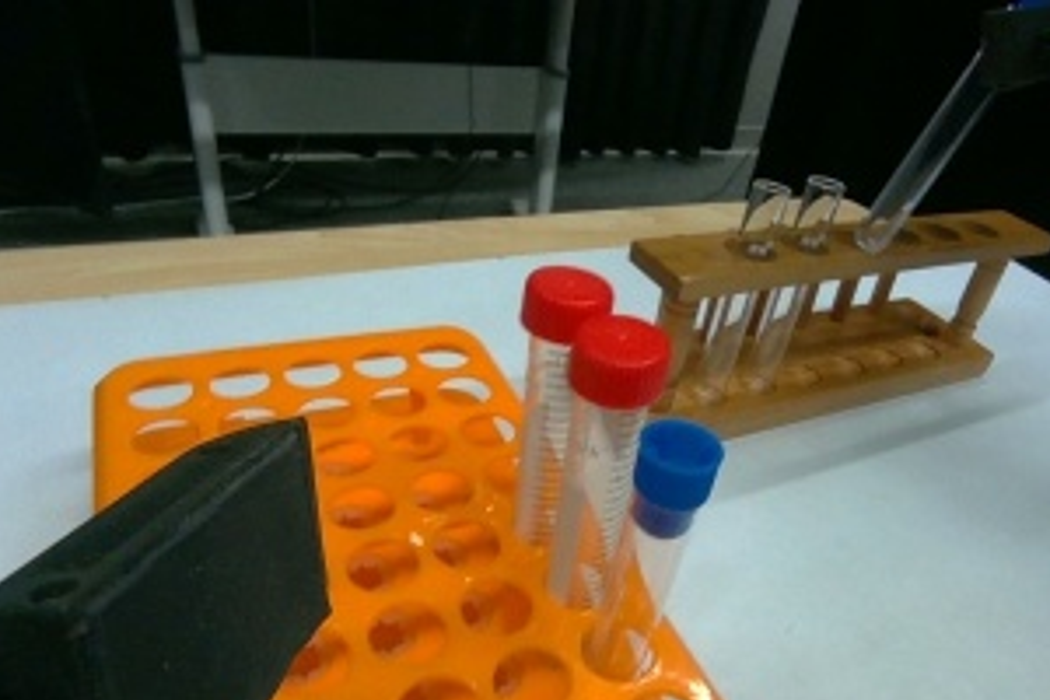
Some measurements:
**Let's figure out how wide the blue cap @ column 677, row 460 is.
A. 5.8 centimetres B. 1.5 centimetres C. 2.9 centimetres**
B

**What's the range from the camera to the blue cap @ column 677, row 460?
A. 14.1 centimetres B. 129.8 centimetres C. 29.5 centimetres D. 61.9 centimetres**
A

